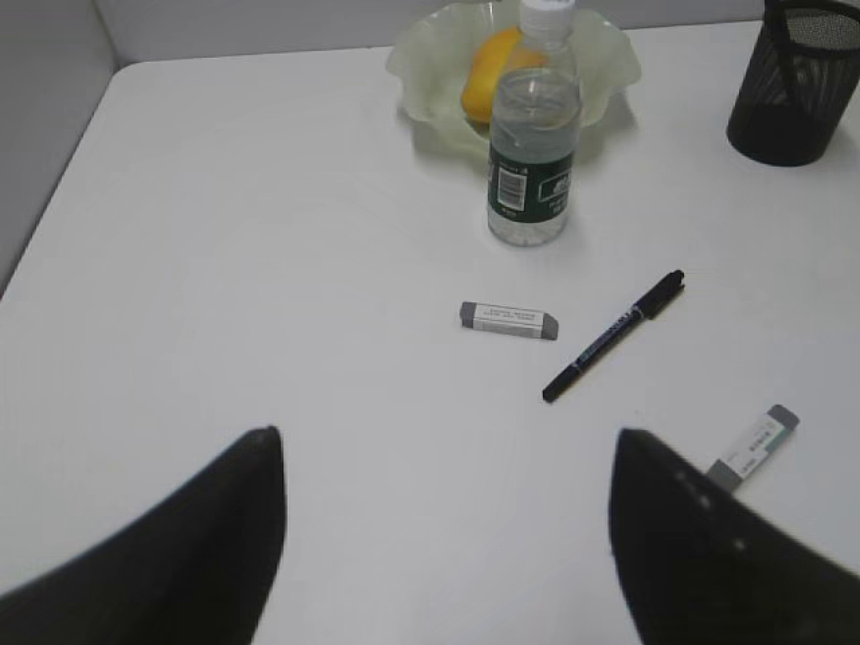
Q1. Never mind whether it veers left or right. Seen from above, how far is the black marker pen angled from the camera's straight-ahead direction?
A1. approximately 51 deg

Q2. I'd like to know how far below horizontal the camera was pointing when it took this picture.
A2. approximately 51 deg

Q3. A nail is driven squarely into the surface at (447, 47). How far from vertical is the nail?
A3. approximately 59 deg

